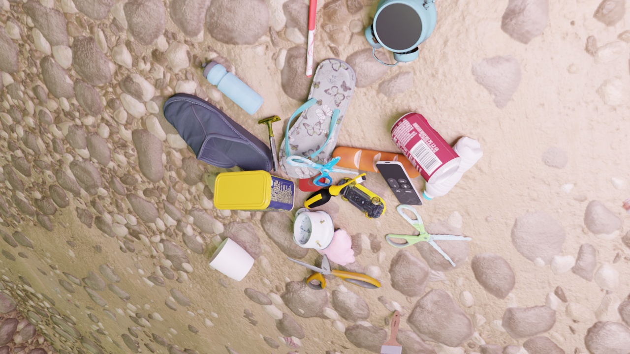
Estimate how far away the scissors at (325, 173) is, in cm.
83.7
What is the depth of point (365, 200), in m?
0.867
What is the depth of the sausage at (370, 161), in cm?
81.1
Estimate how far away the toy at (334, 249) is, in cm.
98.1
